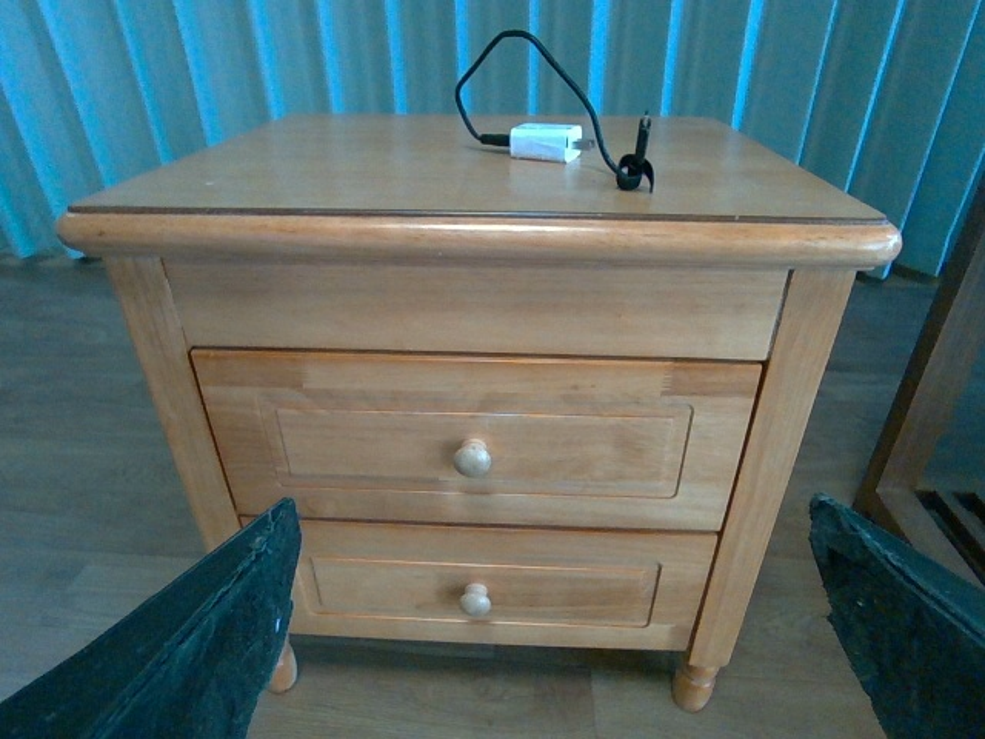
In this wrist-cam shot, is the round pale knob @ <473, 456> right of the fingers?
No.
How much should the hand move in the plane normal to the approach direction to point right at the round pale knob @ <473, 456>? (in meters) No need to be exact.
0.02 meters to the left, then 0.18 meters down.
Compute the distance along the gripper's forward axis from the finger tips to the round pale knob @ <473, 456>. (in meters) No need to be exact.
0.25 meters.
